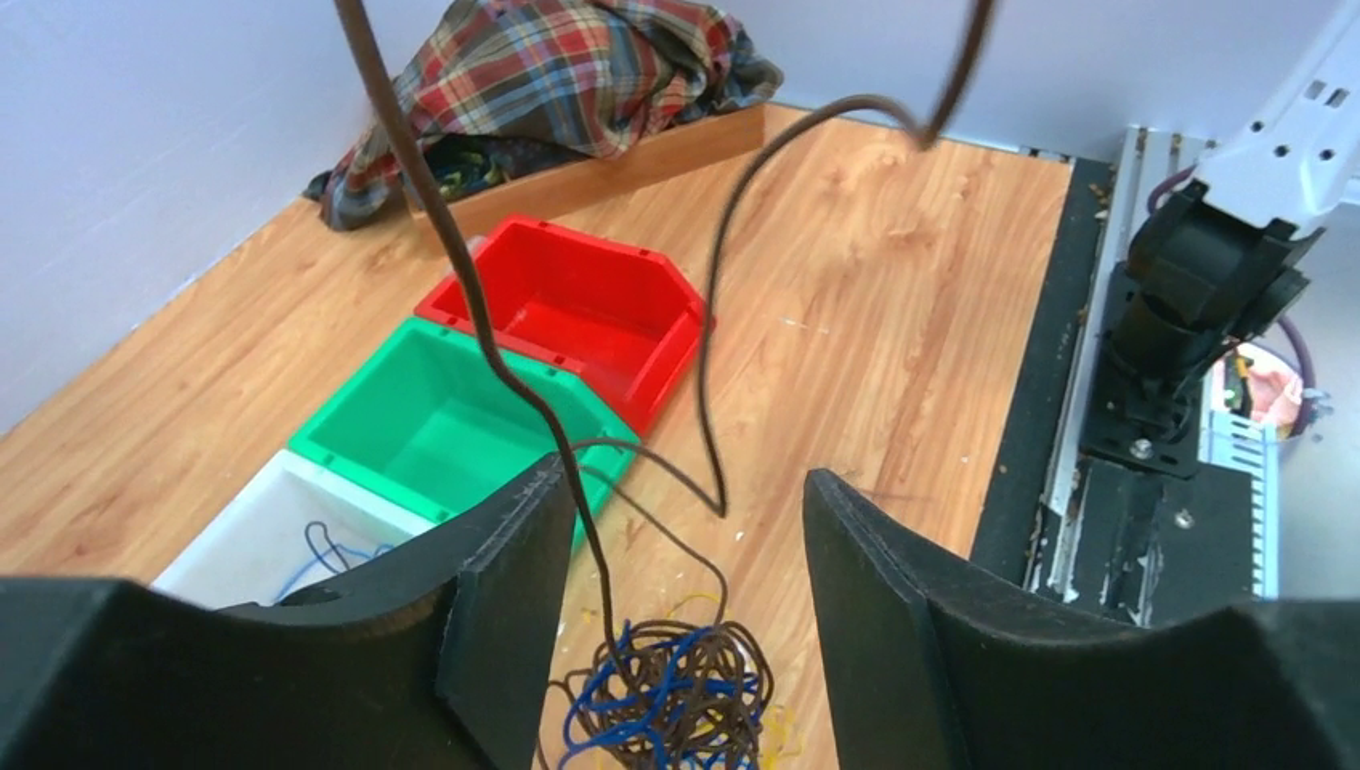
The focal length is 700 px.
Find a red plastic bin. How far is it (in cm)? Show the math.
Position in the image: (597, 308)
Edge pixels: (487, 240), (687, 368)
Size in the image = √((687 − 487)² + (368 − 240)²) = 237 px
Actual size ≈ 18.4 cm
Depth = focal length × actual size ÷ size in the image = 700 × 18.4 ÷ 237 = 54.3 cm
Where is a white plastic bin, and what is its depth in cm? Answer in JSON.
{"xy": [247, 562], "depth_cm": 41.2}
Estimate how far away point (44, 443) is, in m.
0.54
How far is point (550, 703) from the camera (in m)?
0.40
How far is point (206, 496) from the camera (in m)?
0.50
